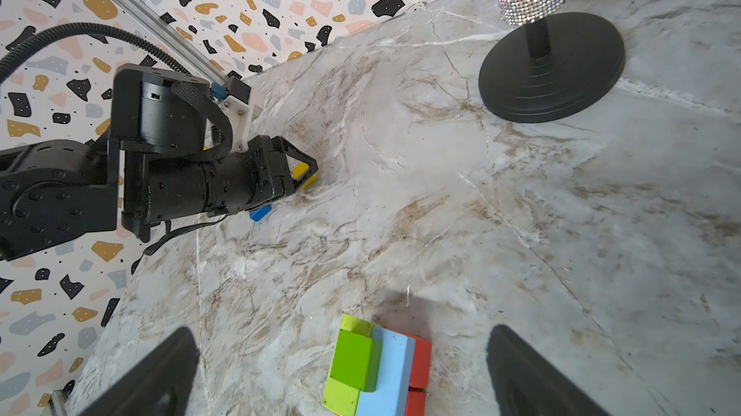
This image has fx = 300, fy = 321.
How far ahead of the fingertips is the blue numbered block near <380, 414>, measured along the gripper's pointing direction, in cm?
4.5 cm
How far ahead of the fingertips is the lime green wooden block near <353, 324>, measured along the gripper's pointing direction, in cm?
9.6 cm
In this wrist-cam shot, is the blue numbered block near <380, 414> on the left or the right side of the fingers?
right
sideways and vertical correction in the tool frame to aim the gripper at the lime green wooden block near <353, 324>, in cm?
1.1 cm right and 11.7 cm down
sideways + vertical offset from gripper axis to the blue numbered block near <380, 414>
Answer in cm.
2.6 cm right and 13.1 cm down
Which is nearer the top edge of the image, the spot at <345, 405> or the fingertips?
the fingertips
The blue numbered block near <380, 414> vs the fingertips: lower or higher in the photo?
lower
